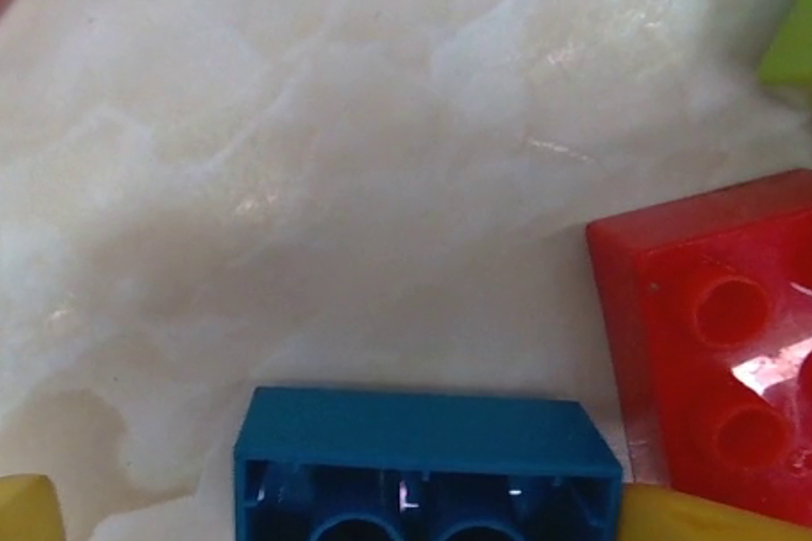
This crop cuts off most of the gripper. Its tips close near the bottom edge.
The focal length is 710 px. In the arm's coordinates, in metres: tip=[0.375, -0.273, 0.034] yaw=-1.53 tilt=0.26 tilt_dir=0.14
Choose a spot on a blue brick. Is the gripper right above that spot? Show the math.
Blue brick: at (425, 531)
Going straight down, the gripper lands at: (329, 515)
Error right in the image ≈ 0.013 m
Error up in the image ≈ -0.003 m
Image right, in the arm's axes = (cos(yaw), sin(yaw)) = (cos(-1.53), sin(-1.53)) = (0.041, -0.999)
Image up, in the arm's axes = (-sin(yaw), cos(yaw)) = (0.999, 0.041)
Move = error right × image right + error up × image up = 0.013 × (0.041, -0.999) + (-0.003) × (0.999, 0.041) = (-0.002, -0.013) m
New position = tip + move = (0.375, -0.273) + (-0.002, -0.013) = (0.373, -0.286) m
Length of the move = √((-0.002)² + (-0.013)²) = 0.013 m
Lined up (within 0.02 m)? 0.013 < 0.02, so yes
